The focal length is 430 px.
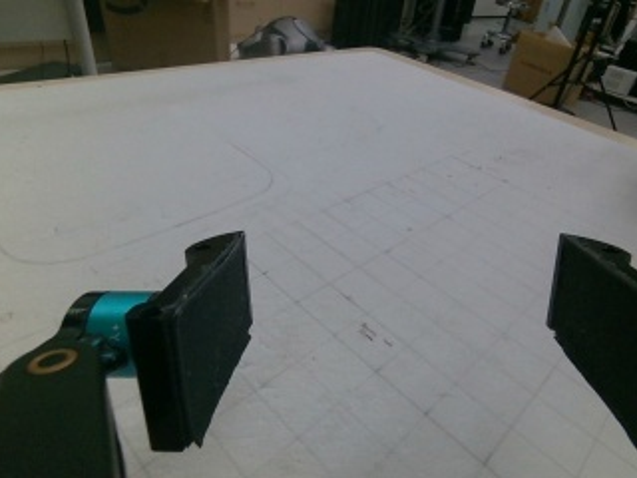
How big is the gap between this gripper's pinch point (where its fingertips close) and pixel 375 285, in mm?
94

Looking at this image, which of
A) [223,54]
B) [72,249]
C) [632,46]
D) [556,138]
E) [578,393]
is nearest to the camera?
[578,393]

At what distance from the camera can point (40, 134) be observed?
297 mm

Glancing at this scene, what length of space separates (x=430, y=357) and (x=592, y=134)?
367mm

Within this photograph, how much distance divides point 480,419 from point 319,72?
0.411m

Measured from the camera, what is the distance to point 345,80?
463 millimetres

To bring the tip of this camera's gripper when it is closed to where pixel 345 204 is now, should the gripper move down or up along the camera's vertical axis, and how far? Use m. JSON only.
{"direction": "up", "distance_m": 0.028}

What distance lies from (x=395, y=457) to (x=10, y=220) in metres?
0.208

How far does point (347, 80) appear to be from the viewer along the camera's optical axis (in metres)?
0.463

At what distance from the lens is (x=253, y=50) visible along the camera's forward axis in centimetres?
246.9

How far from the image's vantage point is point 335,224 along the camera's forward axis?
0.242 m

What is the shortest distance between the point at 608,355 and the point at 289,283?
141mm

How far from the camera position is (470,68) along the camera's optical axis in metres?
3.076

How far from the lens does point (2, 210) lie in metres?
0.228

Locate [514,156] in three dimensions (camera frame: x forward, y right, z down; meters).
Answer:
(0.345, 0.163, -0.069)

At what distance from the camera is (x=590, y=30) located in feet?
8.129

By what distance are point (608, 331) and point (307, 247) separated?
0.159 m

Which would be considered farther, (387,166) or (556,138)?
(556,138)

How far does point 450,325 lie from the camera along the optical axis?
0.187 m

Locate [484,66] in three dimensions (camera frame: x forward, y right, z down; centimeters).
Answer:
(319.6, 127.2, -132.1)

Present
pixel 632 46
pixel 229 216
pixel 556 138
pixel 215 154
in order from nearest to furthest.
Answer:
1. pixel 229 216
2. pixel 215 154
3. pixel 556 138
4. pixel 632 46

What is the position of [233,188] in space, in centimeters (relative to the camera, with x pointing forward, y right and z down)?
(26.4, -5.0, -3.0)

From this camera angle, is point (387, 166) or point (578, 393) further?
point (387, 166)

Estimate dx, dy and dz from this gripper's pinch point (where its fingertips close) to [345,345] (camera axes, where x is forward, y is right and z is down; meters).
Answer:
(0.062, -0.009, 0.035)

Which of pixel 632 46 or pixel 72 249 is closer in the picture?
pixel 72 249

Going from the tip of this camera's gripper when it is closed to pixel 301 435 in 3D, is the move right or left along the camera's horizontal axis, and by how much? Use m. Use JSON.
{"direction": "left", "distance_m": 0.026}

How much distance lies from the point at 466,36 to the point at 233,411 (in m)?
4.524
